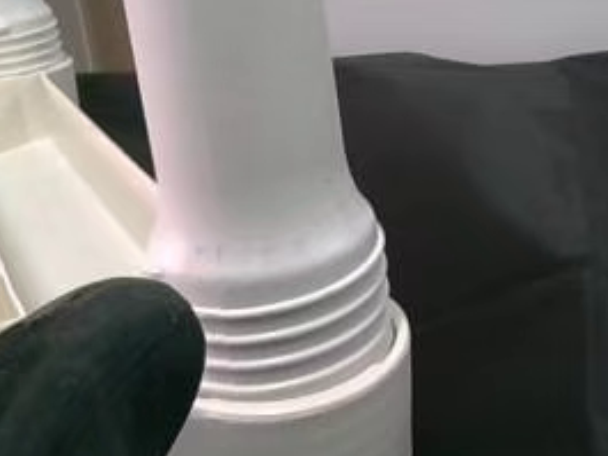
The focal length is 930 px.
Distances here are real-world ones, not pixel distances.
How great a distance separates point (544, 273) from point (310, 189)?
152 millimetres

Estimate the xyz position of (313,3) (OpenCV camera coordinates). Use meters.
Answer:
(0.002, -0.042, 0.174)

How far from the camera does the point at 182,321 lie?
9.9cm

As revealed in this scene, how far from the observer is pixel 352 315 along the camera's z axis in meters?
0.187

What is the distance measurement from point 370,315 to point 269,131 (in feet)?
0.148

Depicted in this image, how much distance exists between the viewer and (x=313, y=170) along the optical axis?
0.181 meters

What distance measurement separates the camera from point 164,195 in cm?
18.7

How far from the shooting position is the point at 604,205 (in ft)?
1.160

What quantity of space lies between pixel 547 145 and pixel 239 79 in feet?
0.915

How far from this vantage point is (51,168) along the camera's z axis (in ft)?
1.267

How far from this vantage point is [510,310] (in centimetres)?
28.8

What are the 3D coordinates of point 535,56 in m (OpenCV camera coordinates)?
(0.125, -0.093, 0.491)

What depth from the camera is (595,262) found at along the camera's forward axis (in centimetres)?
31.2

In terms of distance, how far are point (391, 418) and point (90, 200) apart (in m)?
0.186

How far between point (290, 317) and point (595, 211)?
0.667 feet

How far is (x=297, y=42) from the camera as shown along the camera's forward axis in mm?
172

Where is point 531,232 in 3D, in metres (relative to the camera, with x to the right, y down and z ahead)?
(0.083, 0.002, 0.335)
